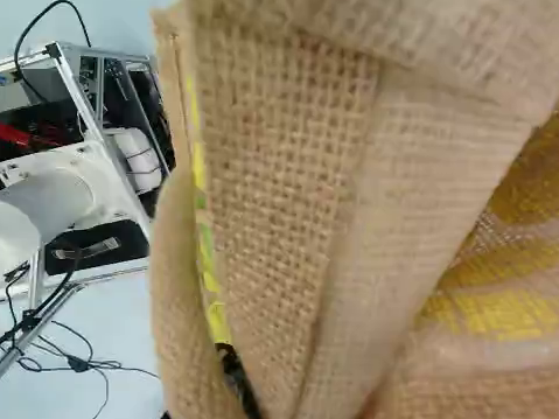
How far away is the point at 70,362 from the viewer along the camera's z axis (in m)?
1.64

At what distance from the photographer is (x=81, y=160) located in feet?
2.06

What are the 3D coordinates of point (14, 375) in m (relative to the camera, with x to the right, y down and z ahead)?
(-1.618, 1.012, 1.655)

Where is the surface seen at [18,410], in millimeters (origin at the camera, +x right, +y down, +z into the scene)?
(-1766, 1354, 1797)

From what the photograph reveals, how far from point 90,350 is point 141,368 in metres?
0.31

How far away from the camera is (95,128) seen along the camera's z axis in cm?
59.9

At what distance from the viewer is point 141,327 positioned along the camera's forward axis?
5.087 feet

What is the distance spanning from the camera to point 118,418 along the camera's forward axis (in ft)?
6.17

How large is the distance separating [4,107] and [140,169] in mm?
288

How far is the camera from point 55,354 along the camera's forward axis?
1614 mm

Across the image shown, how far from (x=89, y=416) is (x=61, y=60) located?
233.2cm

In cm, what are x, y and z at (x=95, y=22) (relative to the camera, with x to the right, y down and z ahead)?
(-61.6, -62.2, 100.9)

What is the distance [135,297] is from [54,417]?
1319 mm

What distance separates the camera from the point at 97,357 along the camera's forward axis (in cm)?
163.6

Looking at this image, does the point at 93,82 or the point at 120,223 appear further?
the point at 120,223

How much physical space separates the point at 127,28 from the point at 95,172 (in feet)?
2.15

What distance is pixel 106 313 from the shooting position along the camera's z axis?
4.936 feet

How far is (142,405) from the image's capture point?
5.996ft

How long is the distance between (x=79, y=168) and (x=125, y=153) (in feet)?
0.44
